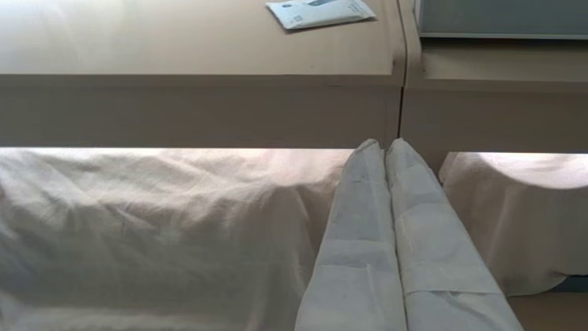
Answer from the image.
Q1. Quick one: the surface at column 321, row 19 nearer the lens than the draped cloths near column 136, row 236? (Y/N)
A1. Y

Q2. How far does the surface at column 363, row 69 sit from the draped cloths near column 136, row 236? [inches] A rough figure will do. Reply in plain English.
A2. The 3D distance between the draped cloths near column 136, row 236 and the surface at column 363, row 69 comes to 21 inches.

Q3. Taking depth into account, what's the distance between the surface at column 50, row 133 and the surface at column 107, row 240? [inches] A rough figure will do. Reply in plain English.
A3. Taking depth into account, the surface at column 50, row 133 and the surface at column 107, row 240 are 12 inches apart.

